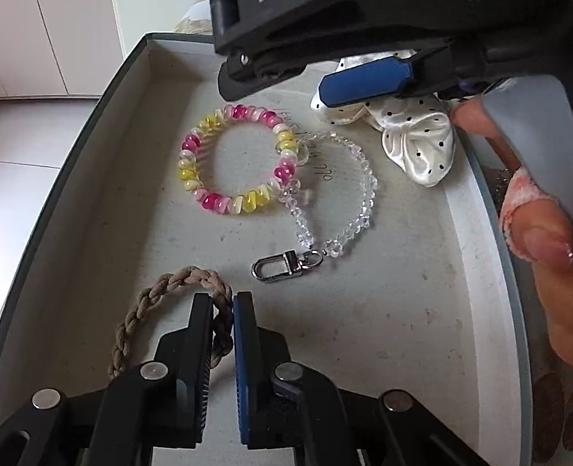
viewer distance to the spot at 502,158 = 24.1 cm.
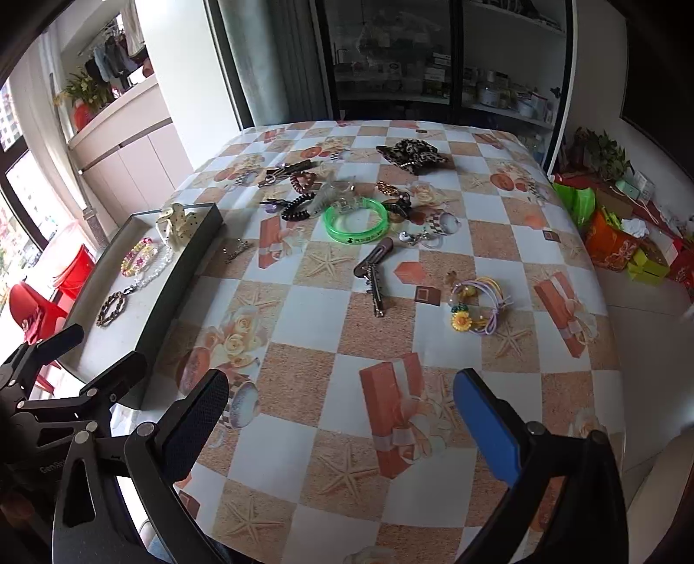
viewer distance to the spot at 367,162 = 40.8 cm.
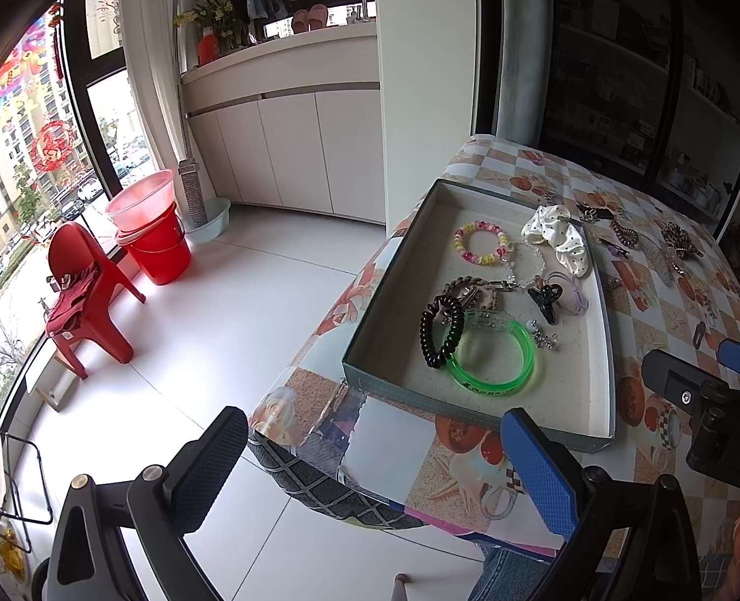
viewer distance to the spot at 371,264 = 31.9 cm.
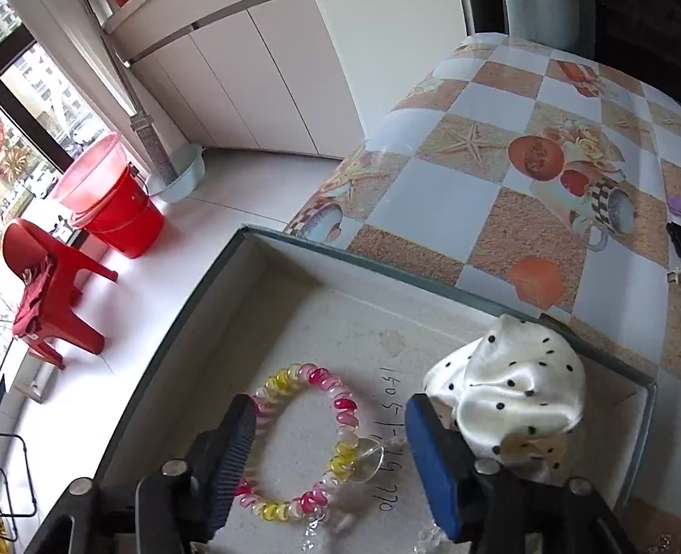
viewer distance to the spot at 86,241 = 127.5 cm.
